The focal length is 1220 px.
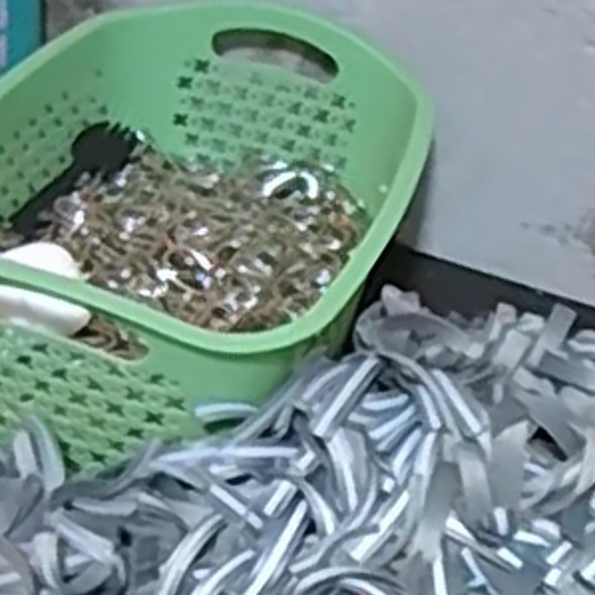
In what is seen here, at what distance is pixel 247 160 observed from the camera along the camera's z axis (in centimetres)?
67.9

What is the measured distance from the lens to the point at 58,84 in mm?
620

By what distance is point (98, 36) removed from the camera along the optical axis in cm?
63.6

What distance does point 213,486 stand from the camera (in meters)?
0.47

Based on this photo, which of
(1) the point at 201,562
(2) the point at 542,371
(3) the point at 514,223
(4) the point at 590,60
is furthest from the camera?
(3) the point at 514,223

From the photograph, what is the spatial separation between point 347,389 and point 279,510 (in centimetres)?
5.2

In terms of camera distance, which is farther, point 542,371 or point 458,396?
point 542,371

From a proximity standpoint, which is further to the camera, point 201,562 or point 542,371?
point 542,371

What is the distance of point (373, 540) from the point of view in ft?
1.49

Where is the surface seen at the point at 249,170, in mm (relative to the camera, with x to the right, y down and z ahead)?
(-27, -72, 685)

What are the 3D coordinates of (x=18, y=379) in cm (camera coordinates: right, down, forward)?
(-11.3, 3.3, 49.4)

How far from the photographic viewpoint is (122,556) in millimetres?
469

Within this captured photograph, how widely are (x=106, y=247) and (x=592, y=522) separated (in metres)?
0.26

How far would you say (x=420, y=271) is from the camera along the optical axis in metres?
0.71

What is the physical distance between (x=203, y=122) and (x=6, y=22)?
0.13m

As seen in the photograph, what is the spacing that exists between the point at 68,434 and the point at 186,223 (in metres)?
0.14

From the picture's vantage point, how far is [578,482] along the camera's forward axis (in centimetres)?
47.1

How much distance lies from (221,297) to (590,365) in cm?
16.4

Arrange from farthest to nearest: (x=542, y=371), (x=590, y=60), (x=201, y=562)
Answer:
1. (x=590, y=60)
2. (x=542, y=371)
3. (x=201, y=562)

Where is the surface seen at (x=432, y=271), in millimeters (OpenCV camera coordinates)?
(78, -15, 714)

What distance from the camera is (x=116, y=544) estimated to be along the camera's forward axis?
469 millimetres

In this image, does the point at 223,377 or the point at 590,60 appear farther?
the point at 590,60

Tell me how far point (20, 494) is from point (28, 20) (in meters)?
0.33
